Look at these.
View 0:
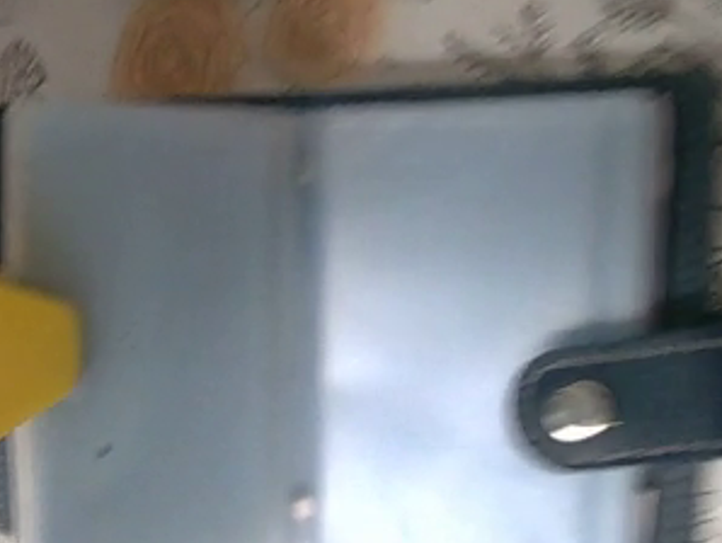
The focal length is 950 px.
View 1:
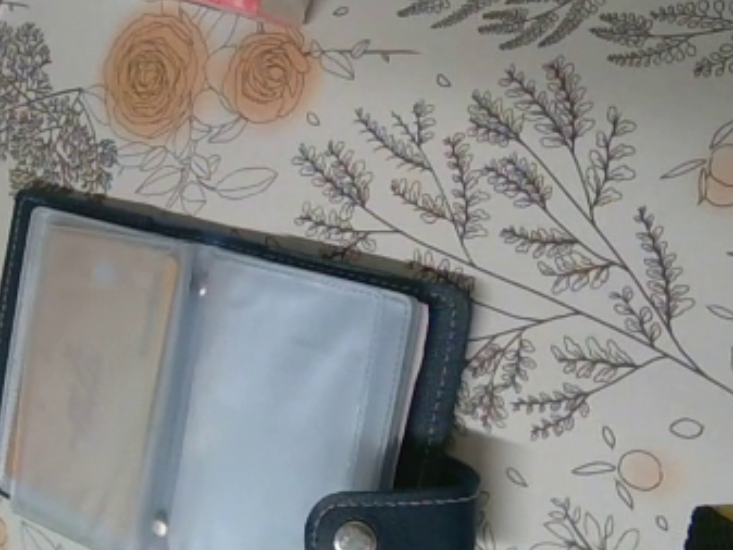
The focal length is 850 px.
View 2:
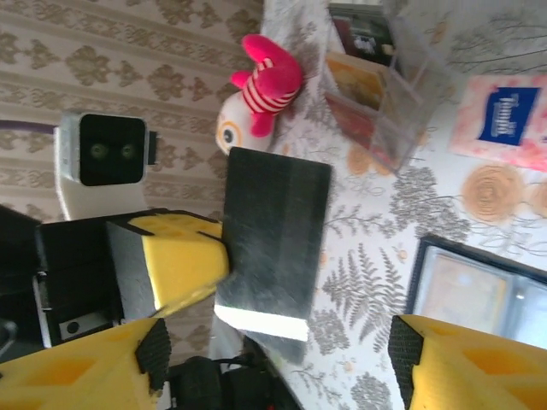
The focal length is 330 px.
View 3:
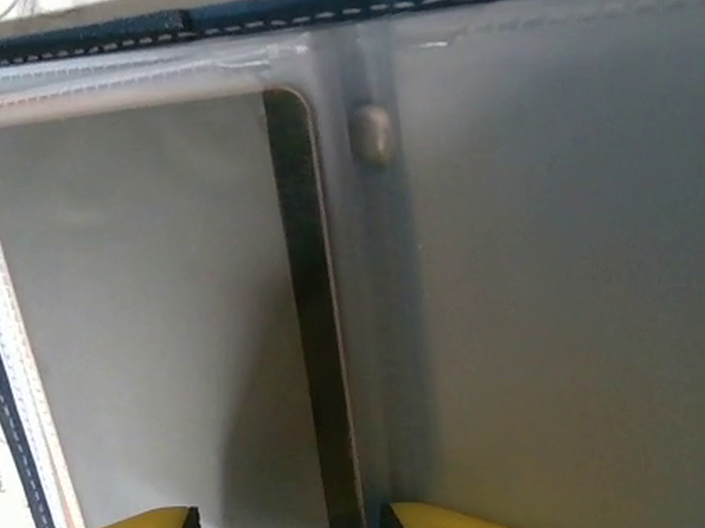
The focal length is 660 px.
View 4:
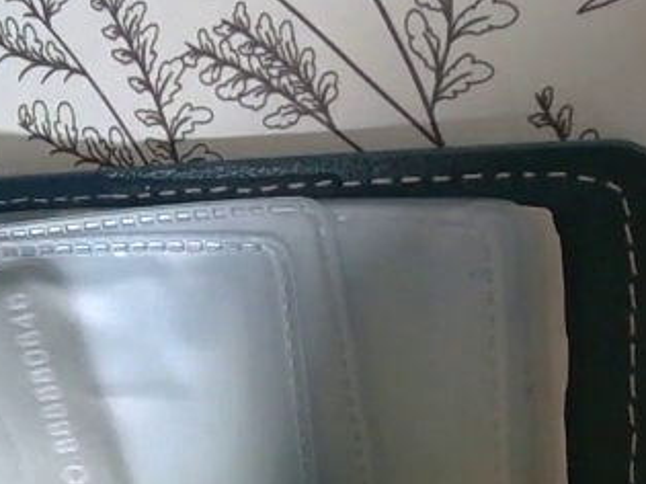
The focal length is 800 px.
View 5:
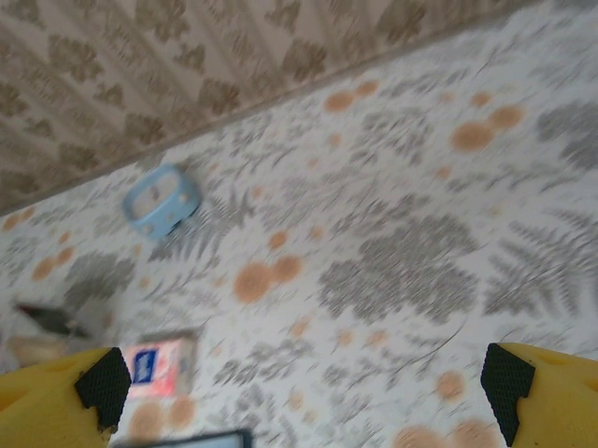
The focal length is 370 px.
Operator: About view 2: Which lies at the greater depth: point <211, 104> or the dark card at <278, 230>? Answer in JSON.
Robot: {"estimate": "point <211, 104>"}
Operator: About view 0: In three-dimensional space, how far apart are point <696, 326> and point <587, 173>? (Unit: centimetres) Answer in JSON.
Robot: {"estimate_cm": 3}
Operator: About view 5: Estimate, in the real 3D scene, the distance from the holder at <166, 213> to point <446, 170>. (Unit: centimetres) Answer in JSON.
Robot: {"estimate_cm": 33}
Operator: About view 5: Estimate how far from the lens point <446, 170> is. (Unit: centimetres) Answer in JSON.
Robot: {"estimate_cm": 38}
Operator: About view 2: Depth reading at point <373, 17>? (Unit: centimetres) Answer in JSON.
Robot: {"estimate_cm": 25}
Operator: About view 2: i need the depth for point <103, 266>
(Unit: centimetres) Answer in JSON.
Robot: {"estimate_cm": 19}
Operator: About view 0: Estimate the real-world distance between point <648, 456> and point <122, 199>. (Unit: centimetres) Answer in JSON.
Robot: {"estimate_cm": 10}
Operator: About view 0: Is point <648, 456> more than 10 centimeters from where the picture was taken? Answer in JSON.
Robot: {"estimate": true}
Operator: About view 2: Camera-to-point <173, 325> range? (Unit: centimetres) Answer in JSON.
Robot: {"estimate_cm": 76}
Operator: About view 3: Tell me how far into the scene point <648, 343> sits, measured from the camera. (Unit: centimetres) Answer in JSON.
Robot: {"estimate_cm": 7}
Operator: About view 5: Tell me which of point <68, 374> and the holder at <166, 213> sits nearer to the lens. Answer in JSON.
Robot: {"estimate": "point <68, 374>"}
